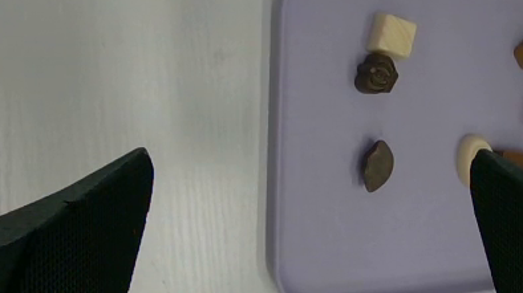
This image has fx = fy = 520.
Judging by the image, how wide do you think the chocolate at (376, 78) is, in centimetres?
The chocolate at (376, 78): about 2.5 cm.
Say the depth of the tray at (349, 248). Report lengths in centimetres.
It's roughly 33.7 cm from the lens.
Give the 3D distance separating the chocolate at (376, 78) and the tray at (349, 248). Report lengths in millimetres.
Straight line: 111 mm.
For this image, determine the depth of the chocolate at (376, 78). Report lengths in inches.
12.7 in from the camera.
